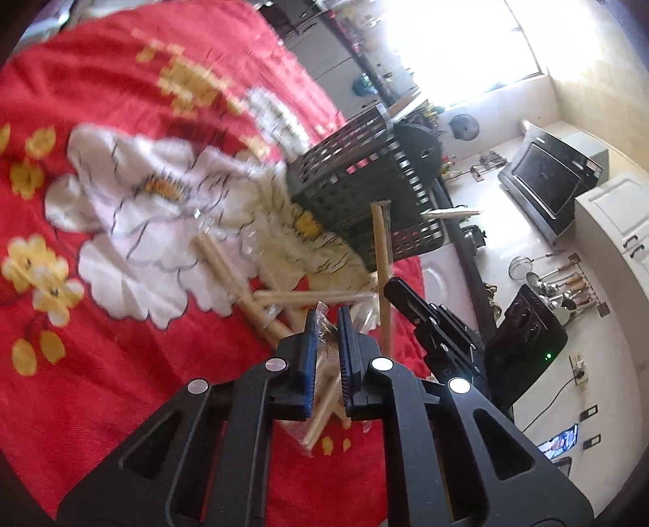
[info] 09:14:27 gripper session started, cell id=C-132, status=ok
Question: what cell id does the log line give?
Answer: the cell id is C-132.

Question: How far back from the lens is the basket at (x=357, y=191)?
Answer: 23.0 centimeters

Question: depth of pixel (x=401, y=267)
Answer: 48.3 centimeters

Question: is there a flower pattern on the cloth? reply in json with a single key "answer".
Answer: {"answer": "yes"}

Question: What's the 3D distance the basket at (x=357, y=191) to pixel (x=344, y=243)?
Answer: 6.7 centimeters

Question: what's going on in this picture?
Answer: a black two-jaw gripper is reaching toward a pile of thin wooden sticks on a red floral cloth, with a dark plastic basket and another black robotic device nearby in a kitchen-like room.

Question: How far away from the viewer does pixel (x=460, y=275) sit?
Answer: 74.6 centimeters

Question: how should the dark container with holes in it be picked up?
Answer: grip it by its rim and lift slowly, keeping it from bumping the sticks around it.

